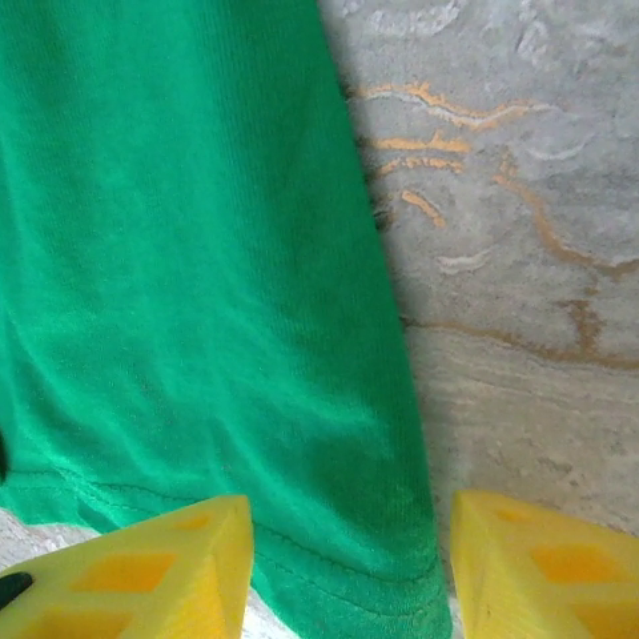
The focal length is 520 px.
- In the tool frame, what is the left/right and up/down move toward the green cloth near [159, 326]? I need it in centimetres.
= left: 4.2 and up: 2.2
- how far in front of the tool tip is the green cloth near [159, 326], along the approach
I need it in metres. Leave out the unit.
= 0.033
